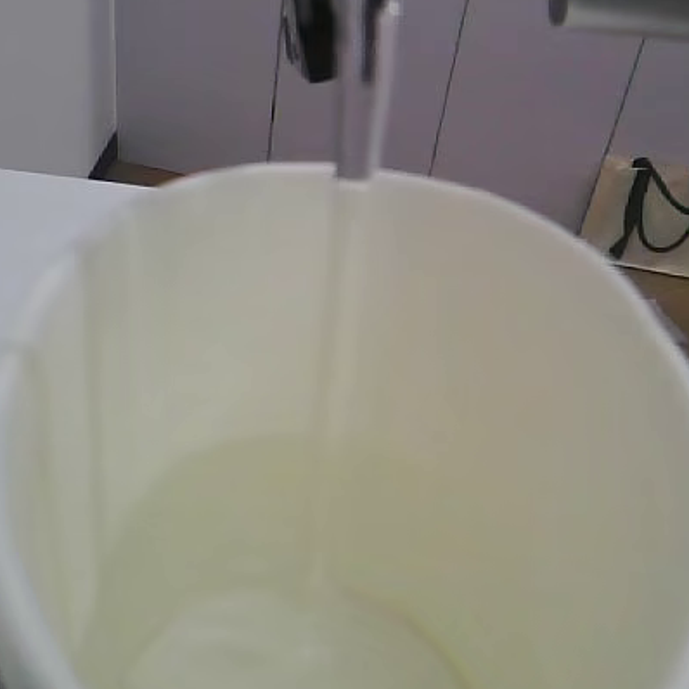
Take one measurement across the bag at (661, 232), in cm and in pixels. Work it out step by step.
Physical size ≈ 26.6 cm
Edge pixels: (654, 271), (674, 167)
Apparent size = √((674 − 654)² + (271 − 167)²) = 106 px
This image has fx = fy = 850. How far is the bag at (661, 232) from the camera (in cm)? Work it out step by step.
Depth = focal length × physical size ÷ apparent size = 850 × 26.6 ÷ 106 = 213.3 cm
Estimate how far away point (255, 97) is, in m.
2.13
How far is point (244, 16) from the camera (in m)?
2.02
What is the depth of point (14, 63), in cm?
131.5
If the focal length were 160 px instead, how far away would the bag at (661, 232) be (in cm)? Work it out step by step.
Depth = focal length × physical size ÷ apparent size = 160 × 26.6 ÷ 106 = 40.2 cm
